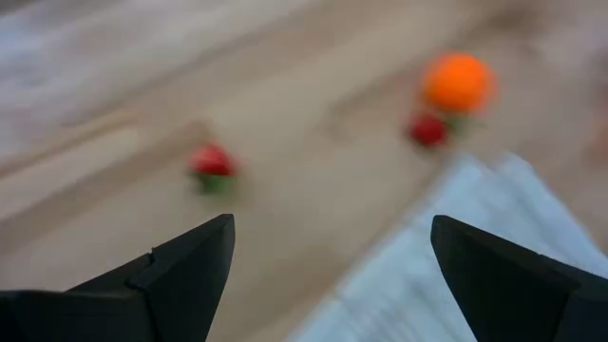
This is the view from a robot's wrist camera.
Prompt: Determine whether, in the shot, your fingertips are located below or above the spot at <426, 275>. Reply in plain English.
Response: The fingertips appear above the spot at <426, 275> in the shot.

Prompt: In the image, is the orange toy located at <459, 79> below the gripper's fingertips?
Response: No.

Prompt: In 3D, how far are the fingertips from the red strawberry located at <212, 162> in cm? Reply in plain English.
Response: Measured from the fingertips, the red strawberry located at <212, 162> is 14.4cm away.

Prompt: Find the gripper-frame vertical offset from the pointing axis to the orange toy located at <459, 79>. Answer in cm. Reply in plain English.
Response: For the arm to point straight at the orange toy located at <459, 79>, its up/down shift in the gripper frame is 4.3cm up.

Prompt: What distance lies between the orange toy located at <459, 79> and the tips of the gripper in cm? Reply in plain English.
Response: Right now, the orange toy located at <459, 79> is 20.9cm from the gripper tips.

